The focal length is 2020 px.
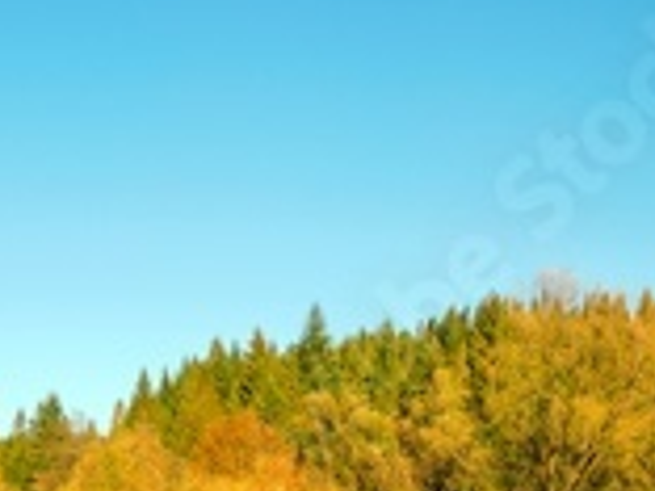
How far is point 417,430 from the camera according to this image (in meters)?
42.7

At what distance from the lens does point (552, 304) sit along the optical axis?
48.6 meters

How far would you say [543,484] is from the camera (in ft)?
139

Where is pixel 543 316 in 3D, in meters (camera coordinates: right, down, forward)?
(5.10, 1.69, 47.07)

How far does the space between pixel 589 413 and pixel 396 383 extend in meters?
8.93

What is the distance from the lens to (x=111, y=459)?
189 ft

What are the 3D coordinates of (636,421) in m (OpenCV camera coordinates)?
(6.84, 3.93, 44.27)

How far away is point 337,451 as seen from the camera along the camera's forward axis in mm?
45097

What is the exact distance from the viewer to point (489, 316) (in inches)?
2218

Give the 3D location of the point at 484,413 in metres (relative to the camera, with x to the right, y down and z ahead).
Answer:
(3.48, 3.65, 43.93)

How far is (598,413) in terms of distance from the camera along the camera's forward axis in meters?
43.3

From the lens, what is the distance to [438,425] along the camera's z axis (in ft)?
140

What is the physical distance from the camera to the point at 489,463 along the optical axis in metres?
41.9
